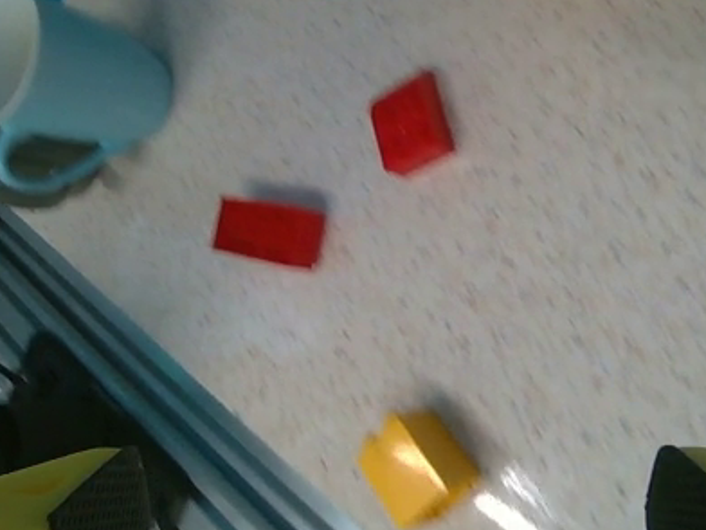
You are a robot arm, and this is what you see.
To nest the yellow lego located at column 415, row 467 onto the light-blue mug, which horizontal direction must the yellow lego located at column 415, row 467 move as the camera sees it: left or right?
1) left
2) right
=> 1) left
Once the image is turned upside down by a half-turn rotation, is the yellow lego located at column 415, row 467 on the left or right of the light-blue mug?
1) left
2) right
=> 1) left
